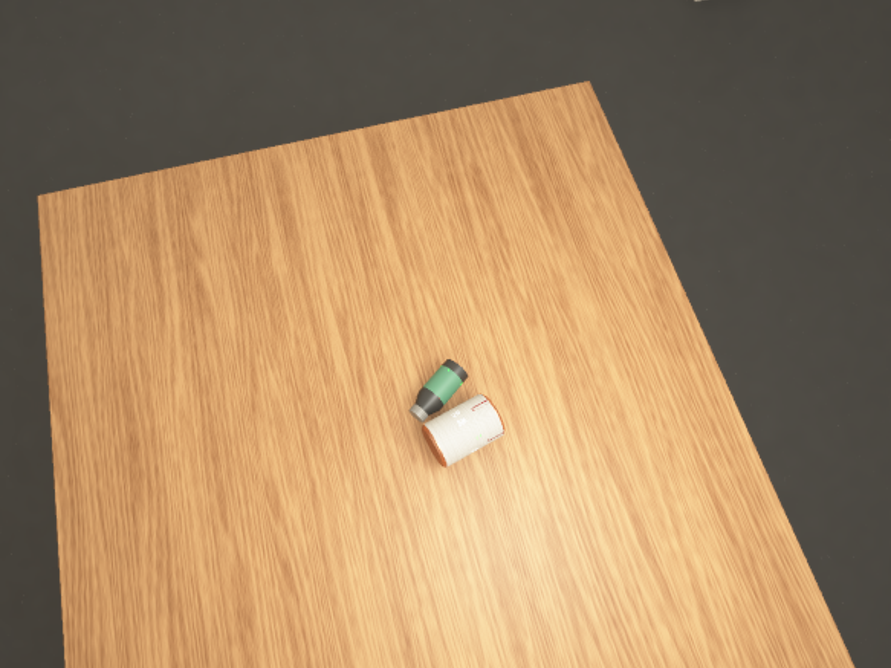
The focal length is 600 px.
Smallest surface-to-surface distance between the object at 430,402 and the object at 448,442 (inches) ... 0.3
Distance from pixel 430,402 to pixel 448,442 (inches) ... 3.1
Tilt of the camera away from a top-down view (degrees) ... 22
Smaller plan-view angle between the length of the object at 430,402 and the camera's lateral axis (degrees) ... 51
